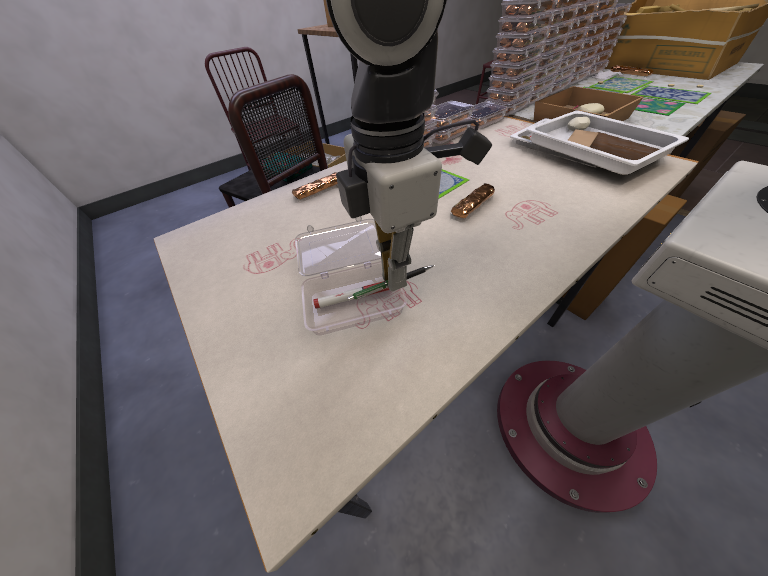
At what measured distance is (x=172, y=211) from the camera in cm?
223.4

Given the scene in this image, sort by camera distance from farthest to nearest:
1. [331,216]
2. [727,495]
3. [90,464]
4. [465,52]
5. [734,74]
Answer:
[465,52], [734,74], [90,464], [727,495], [331,216]

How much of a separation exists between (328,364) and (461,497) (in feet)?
2.643

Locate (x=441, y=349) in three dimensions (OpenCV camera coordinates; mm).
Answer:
(86, 92, 408)

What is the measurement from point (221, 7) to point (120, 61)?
2.703ft

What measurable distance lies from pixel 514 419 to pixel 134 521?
4.363 feet

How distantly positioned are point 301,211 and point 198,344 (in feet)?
1.278

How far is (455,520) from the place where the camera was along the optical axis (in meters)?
0.842

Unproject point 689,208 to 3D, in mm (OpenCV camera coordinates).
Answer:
(1975, -514, 1761)

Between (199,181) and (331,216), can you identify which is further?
(199,181)

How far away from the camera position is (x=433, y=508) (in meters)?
0.865

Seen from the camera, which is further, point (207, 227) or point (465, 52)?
point (465, 52)

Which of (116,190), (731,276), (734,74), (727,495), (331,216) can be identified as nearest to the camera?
(731,276)

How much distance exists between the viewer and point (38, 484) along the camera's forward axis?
30.93 inches

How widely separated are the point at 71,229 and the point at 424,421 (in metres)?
2.722

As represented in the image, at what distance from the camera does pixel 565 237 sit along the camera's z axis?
553 millimetres

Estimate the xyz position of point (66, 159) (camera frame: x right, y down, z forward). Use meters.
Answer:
(-2.312, -0.936, 1.983)

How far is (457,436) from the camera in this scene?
0.995m

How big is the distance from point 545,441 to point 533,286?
27.41 inches

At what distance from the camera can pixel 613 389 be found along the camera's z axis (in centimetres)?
65.4

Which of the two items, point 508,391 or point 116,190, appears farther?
point 116,190

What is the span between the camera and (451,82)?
3739mm

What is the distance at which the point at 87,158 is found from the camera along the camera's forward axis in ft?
6.707
